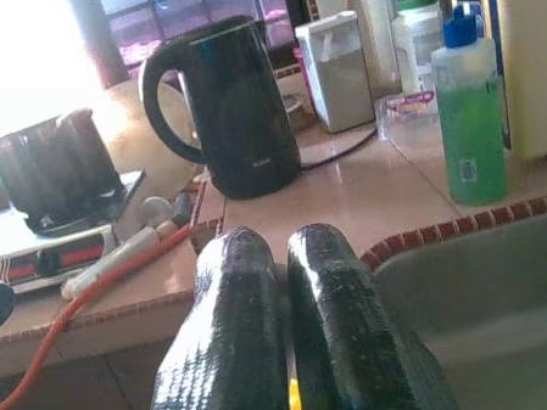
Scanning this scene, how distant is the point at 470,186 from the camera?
0.54m

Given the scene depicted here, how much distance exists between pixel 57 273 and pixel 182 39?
0.43m

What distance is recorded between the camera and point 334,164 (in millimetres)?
769

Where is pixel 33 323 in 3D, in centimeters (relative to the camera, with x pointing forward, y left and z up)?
(74.2, 37.8, -18.6)

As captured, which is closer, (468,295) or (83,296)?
(468,295)

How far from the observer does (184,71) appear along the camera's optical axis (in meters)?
0.72

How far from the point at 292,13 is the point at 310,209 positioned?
0.62 meters

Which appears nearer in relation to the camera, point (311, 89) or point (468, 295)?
point (468, 295)

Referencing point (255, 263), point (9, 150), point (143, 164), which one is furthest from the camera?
point (143, 164)

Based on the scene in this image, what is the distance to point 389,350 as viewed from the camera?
0.203 ft

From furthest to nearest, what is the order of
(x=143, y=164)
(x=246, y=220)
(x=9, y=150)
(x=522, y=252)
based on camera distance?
1. (x=143, y=164)
2. (x=9, y=150)
3. (x=246, y=220)
4. (x=522, y=252)

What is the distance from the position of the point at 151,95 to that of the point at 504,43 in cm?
45.8

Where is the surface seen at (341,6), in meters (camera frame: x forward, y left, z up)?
(1.053, -0.143, 0.419)

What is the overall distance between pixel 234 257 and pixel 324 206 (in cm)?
57.1

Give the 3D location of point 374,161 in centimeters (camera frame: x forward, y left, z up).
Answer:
(74.0, -15.0, 6.5)

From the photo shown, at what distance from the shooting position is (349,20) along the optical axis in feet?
2.76

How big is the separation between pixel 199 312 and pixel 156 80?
69.0 centimetres

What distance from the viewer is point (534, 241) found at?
0.53m

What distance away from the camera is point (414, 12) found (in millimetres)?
789

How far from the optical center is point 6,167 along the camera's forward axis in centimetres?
82.9

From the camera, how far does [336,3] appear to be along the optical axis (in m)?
1.05

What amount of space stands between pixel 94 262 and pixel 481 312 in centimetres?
59.6

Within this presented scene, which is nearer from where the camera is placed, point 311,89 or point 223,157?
point 223,157
